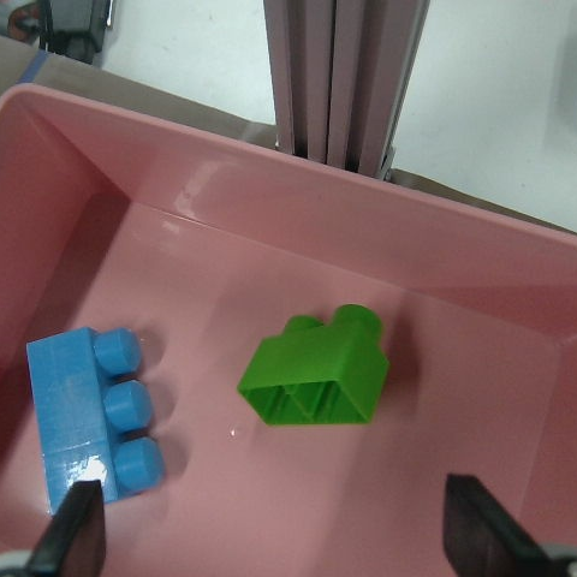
How far should you strafe to line up with the green block (cm)? Round it.
3 cm to the right

Tell me how far into the scene the green block sits, measured from the camera. (Unit: cm) Round it.
27 cm

